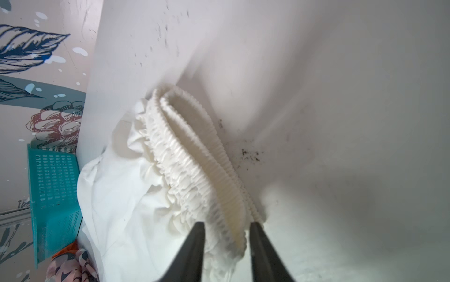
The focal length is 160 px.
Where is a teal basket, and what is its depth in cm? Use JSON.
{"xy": [54, 171], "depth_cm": 47.0}
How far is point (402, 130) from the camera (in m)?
0.075
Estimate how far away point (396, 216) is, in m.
0.078
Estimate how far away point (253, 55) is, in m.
0.121
